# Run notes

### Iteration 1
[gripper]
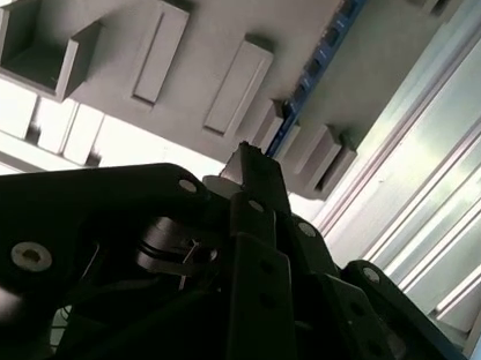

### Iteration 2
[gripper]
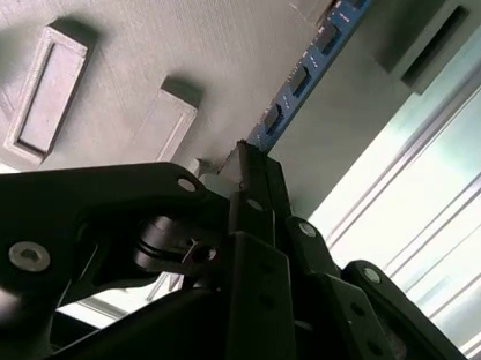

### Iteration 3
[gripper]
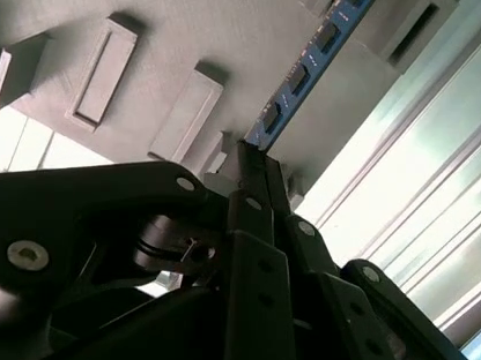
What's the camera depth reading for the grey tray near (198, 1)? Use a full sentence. The picture puts the grey tray near (198, 1) at a depth of 22.0 cm.
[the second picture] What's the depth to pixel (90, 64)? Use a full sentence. Looking through the camera, pixel (90, 64) is about 18.5 cm away.
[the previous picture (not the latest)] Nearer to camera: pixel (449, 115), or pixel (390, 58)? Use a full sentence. The nearer to the camera, of pixel (449, 115) and pixel (390, 58), is pixel (390, 58).
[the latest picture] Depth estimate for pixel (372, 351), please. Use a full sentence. The picture puts pixel (372, 351) at a depth of 8.2 cm.
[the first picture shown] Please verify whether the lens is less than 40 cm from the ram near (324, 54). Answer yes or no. Yes
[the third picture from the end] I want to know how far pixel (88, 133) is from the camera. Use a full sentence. From where the picture was taken, pixel (88, 133) is about 28.1 cm away.
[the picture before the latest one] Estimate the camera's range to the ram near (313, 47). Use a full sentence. The distance between the camera and the ram near (313, 47) comes out to 15.8 cm.
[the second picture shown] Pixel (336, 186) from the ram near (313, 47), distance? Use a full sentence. distance from pixel (336, 186) to the ram near (313, 47) is roughly 7.9 cm
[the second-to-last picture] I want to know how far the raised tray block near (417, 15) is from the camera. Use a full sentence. The estimated depth of the raised tray block near (417, 15) from the camera is 16.7 cm.
